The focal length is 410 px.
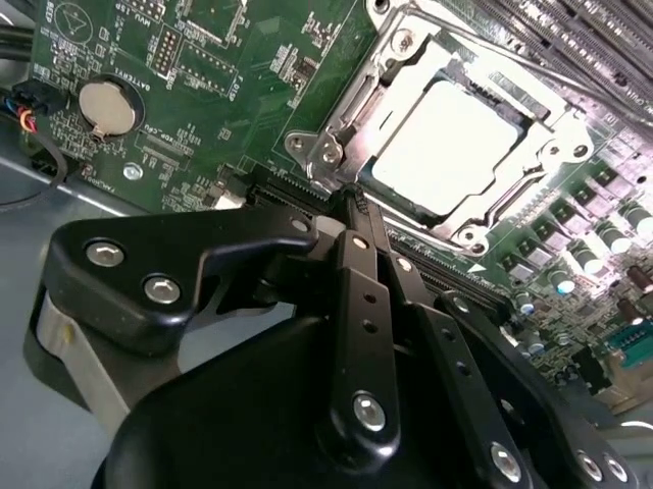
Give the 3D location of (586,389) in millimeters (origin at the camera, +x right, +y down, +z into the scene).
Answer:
(147, 84, 225)

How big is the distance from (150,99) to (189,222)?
8.2cm

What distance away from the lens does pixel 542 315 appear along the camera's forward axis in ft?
0.688

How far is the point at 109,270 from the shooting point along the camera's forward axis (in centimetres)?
7.2

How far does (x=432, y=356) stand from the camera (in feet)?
0.284

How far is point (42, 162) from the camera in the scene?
157 mm

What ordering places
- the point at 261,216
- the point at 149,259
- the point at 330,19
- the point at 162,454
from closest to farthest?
the point at 162,454 < the point at 149,259 < the point at 261,216 < the point at 330,19

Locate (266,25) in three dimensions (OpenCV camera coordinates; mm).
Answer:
(-20, -72, 134)

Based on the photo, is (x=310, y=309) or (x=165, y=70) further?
(x=165, y=70)

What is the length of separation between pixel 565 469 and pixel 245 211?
0.300ft

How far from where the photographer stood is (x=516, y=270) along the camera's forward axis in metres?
0.183

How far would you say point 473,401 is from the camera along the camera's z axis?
7.7 centimetres

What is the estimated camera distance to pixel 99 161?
16.6 centimetres

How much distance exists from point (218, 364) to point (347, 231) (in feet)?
0.211

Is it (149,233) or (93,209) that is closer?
(149,233)

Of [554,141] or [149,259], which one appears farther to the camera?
[554,141]

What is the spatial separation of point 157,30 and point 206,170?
5.3 cm

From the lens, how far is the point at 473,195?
0.161 metres

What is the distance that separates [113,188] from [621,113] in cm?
20.2

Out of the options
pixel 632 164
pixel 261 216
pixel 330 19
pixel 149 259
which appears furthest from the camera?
pixel 632 164

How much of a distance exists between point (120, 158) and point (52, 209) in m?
0.033

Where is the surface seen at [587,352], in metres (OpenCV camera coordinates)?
(0.145, 0.062, 0.221)

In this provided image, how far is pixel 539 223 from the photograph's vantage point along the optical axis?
0.176m
